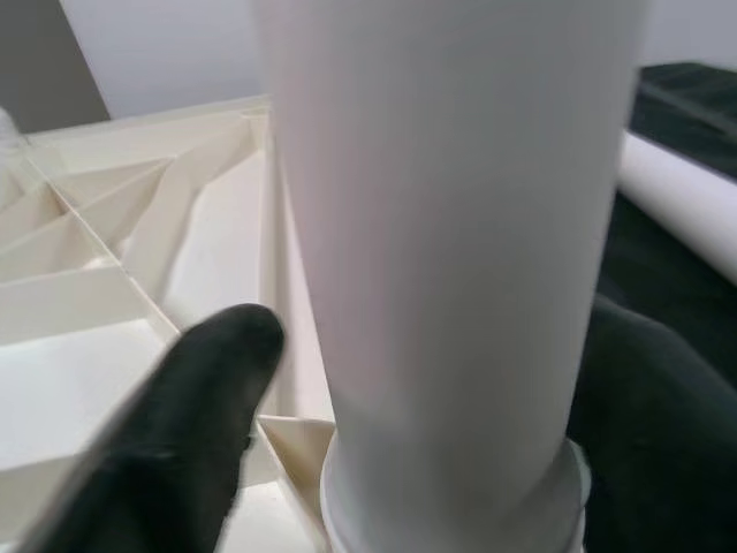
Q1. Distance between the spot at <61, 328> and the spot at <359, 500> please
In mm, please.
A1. About 220 mm.

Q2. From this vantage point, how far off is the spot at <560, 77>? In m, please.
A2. About 0.042 m.

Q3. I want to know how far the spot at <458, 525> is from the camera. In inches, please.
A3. About 2.6 in.

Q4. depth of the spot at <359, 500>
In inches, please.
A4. About 2.9 in.

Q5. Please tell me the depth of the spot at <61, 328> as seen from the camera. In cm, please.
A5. About 23.2 cm.

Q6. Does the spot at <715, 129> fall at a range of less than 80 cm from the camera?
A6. Yes.

